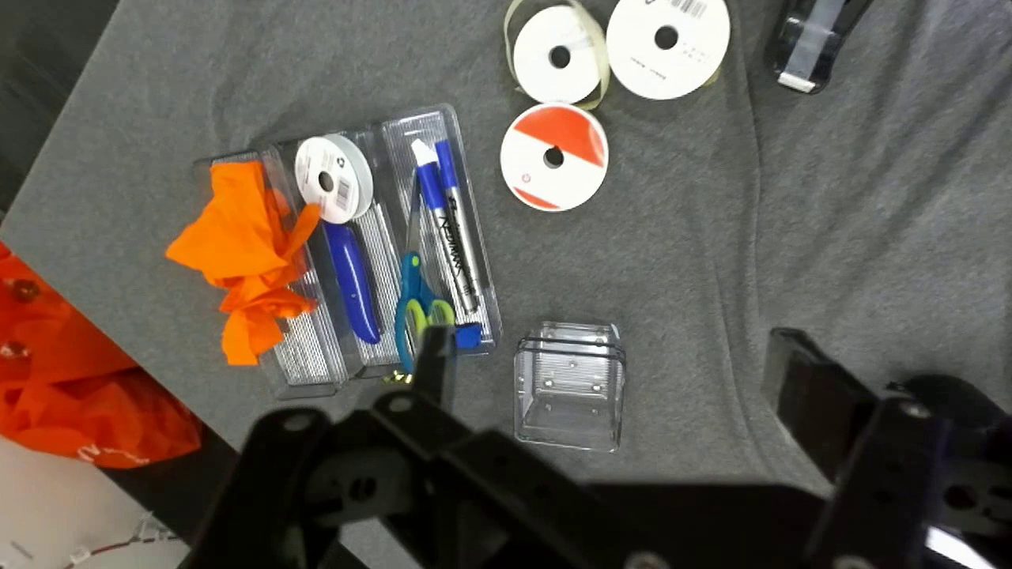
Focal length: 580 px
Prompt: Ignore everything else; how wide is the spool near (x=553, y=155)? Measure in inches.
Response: Around 4.0 inches.

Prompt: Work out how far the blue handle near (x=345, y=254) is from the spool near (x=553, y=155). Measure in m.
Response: Around 0.223 meters.

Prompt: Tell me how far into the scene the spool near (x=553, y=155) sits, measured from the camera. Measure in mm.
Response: Around 550 millimeters.

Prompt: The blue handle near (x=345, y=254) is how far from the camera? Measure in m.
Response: Around 0.569 meters.

